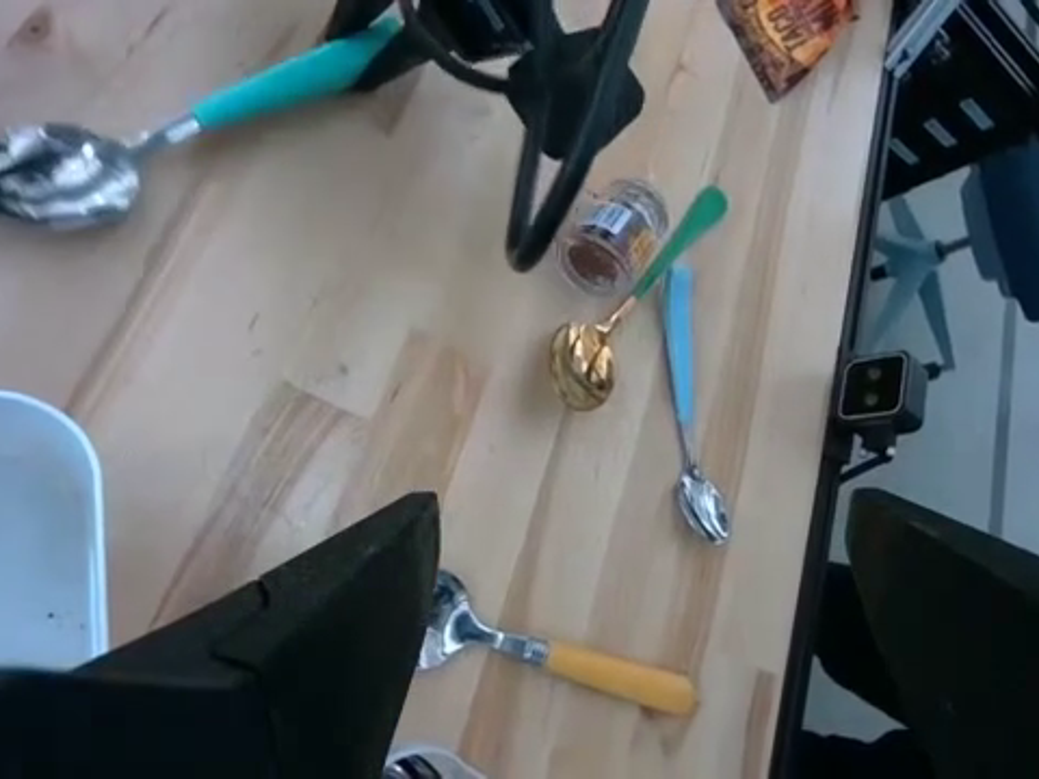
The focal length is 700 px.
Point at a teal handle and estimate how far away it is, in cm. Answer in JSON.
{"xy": [308, 76], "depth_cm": 29.5}
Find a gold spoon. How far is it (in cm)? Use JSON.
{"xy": [583, 353], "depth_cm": 33.9}
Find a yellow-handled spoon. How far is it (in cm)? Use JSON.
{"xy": [611, 674], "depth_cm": 33.4}
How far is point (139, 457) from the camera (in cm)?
25.3
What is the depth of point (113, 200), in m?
0.260
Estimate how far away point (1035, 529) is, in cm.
218.1
